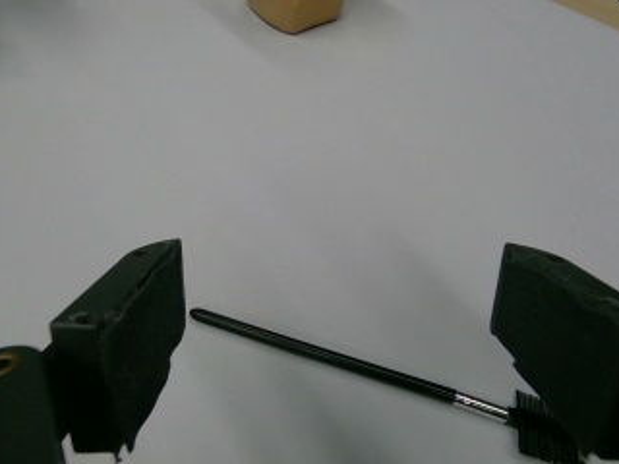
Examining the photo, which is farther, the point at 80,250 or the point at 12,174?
the point at 12,174

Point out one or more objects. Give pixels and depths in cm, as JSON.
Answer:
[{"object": "thin black brush", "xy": [353, 364], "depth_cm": 17.2}]

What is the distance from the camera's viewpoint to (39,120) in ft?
0.85

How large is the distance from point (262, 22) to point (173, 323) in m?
0.30

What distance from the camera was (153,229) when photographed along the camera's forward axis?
21.1 cm

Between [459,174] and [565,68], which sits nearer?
[459,174]

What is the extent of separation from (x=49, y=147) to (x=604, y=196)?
0.32 m

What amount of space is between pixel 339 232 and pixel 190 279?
0.248ft

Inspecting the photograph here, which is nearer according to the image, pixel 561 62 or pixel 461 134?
pixel 461 134

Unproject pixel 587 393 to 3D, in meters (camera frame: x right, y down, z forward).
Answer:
(0.048, 0.028, 0.074)

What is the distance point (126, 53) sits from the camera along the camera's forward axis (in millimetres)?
299

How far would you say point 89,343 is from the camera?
6.4cm

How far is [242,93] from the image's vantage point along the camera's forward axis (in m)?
0.27

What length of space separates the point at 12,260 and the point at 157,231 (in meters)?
0.07

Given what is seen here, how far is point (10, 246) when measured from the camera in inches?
8.07

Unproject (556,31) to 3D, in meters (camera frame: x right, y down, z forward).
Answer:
(0.187, -0.152, 0.322)

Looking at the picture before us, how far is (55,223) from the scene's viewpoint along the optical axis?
21.3 centimetres

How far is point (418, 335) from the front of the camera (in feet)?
0.59
